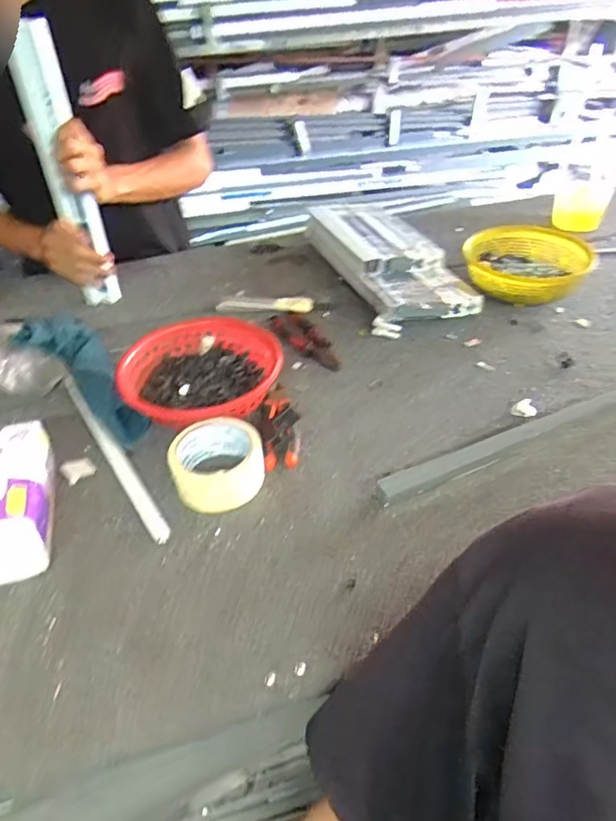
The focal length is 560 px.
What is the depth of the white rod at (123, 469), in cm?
65.6
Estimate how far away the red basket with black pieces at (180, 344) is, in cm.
69.5
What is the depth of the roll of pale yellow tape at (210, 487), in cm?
60.4
